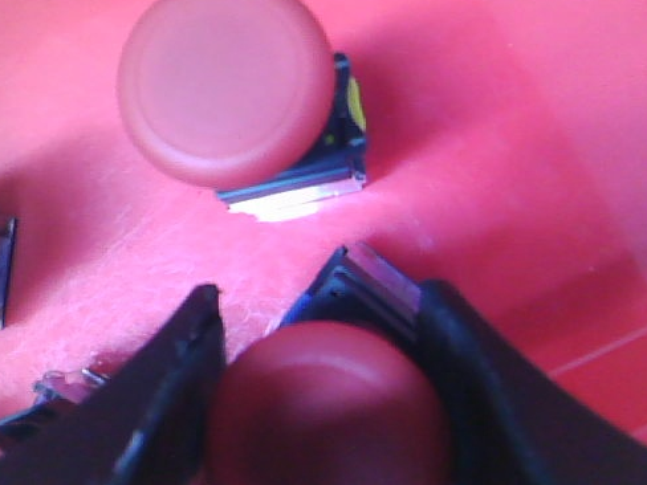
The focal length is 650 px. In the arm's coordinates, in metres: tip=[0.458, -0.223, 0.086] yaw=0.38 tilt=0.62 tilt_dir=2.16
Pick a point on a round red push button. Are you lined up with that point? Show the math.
Round red push button: at (330, 411)
Where the gripper would land if lowered vertically: (335, 334)
Gap right in the picture ≈ 0.003 m
Gap up in the picture ≈ -0.010 m
Picture right, in the arm's axes = (cos(yaw), sin(yaw)) = (cos(0.38), sin(0.38)) = (0.929, 0.371)
Picture up, in the arm's axes = (-sin(yaw), cos(yaw)) = (-0.371, 0.929)
Move = gap right * picture right + gap up * picture up = 0.003 * (0.929, 0.371) + (-0.010) * (-0.371, 0.929) = (0.006, -0.008) m
Target = tip + move = (0.458, -0.223) + (0.006, -0.008) = (0.464, -0.231) m
Length of the move = sqrt(0.006^2 + (-0.008)^2) = 0.010 m
Lined up (within 0.02 m)? 0.010 < 0.02, so yes
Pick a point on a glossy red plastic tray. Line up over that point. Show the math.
Glossy red plastic tray: at (536, 27)
Where the gripper would land if lowered vertically: (335, 334)
Gap right in the picture ≈ 0.051 m
Gap up in the picture ≈ 0.083 m
Picture right, in the arm's axes = (cos(yaw), sin(yaw)) = (cos(0.38), sin(0.38)) = (0.929, 0.371)
Picture up, in the arm's axes = (-sin(yaw), cos(yaw)) = (-0.371, 0.929)
Move = gap right * picture right + gap up * picture up = 0.051 * (0.929, 0.371) + 0.083 * (-0.371, 0.929) = (0.017, 0.096) m
Target = tip + move = (0.458, -0.223) + (0.017, 0.096) = (0.475, -0.127) m
Length of the move = sqrt(0.017^2 + 0.096^2) = 0.097 m
Lined up to begin with (within 0.02 m)? 0.097 >= 0.02, so no
